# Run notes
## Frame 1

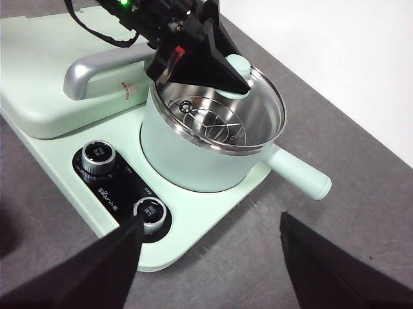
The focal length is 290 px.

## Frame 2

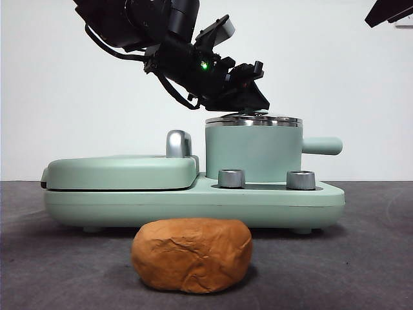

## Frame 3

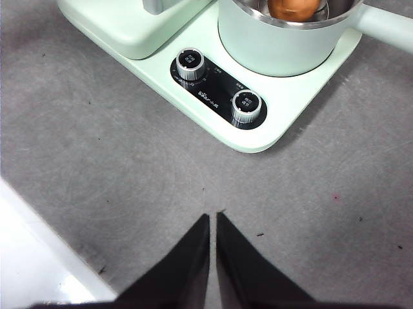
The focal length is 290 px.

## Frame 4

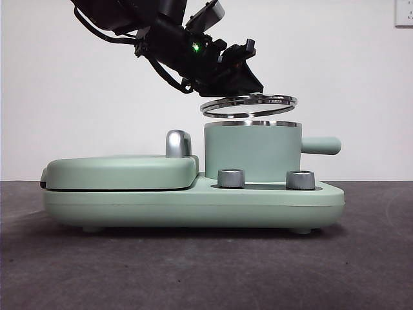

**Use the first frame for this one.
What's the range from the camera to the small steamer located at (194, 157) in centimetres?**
29.6 cm

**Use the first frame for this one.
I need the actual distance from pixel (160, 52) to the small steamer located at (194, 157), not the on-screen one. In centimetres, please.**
10.7 cm

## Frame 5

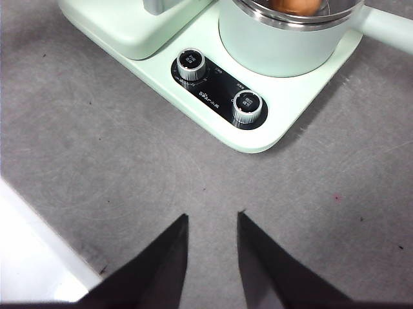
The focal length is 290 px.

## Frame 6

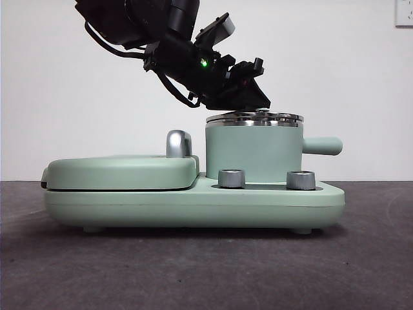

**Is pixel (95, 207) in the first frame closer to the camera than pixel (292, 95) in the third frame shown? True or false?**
true

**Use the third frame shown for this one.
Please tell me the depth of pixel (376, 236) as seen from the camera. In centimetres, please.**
34.6 cm

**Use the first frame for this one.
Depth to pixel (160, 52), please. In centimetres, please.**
26.8 cm

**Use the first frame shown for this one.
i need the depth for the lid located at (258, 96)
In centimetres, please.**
35.6 cm

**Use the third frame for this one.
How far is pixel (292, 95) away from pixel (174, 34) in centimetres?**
16.9 cm

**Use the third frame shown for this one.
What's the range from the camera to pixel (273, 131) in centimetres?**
33.2 cm

